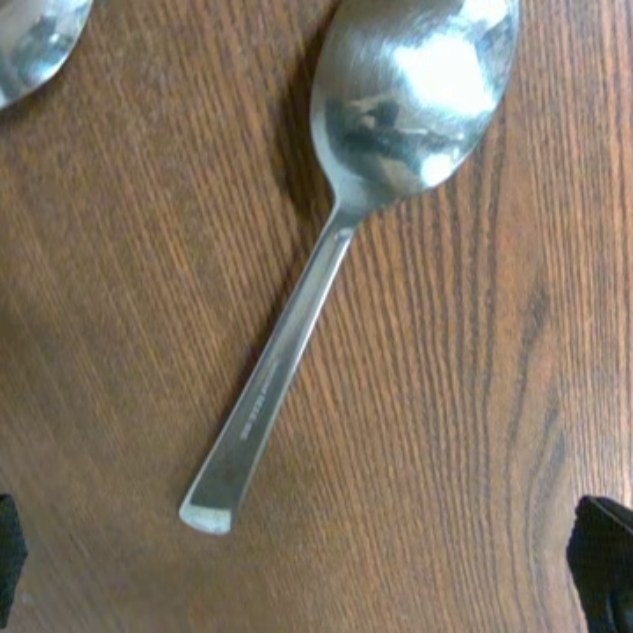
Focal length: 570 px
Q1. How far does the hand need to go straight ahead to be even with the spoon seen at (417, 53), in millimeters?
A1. roughly 62 mm

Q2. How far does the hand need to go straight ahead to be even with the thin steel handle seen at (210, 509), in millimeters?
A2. roughly 77 mm

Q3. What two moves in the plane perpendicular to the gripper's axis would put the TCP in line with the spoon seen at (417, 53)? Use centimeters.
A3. 2.7 cm to the right and 7.1 cm up

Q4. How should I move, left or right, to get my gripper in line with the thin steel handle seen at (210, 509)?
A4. left

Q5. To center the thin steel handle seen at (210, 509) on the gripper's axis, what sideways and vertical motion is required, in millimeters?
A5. 27 mm to the left and 70 mm down

